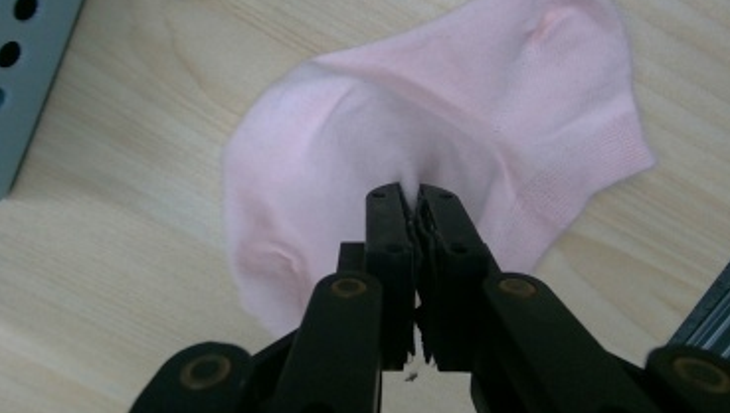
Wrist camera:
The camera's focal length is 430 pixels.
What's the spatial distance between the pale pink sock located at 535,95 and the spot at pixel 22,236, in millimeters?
Just about 194 millimeters.

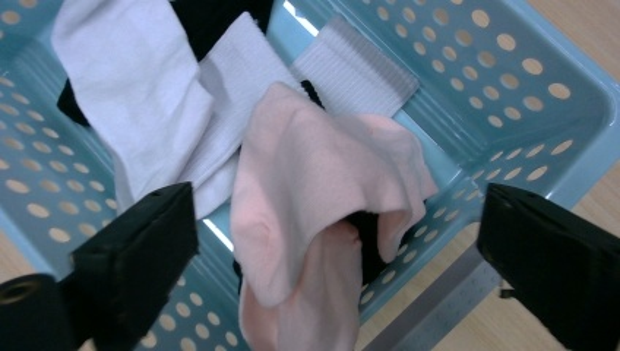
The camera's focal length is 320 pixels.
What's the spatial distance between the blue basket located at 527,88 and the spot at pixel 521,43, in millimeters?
Just about 24 millimeters.

